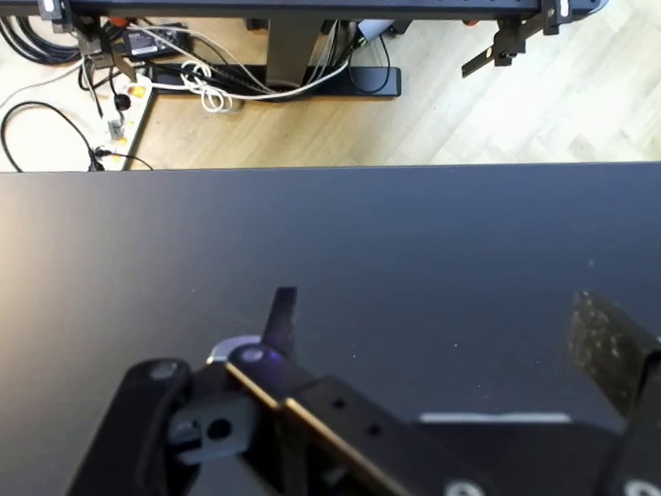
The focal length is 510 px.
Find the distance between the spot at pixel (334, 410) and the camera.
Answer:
roughly 3.5 inches
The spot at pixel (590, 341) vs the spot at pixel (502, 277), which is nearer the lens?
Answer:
the spot at pixel (590, 341)
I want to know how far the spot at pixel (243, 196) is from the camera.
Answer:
roughly 21.2 inches
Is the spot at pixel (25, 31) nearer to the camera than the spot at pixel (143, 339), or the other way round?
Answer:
the spot at pixel (143, 339)
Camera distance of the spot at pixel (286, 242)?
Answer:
roughly 21.7 inches
